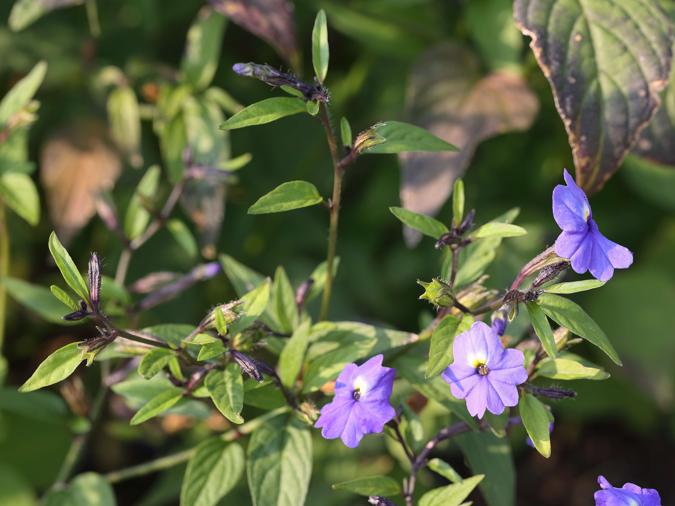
| depth of the green leaf seen at (x=408, y=140) | 201 millimetres |
| the upright stem seen at (x=333, y=209) width across | 2 millimetres |
| width (the green leaf seen at (x=408, y=140)) | 6 millimetres |
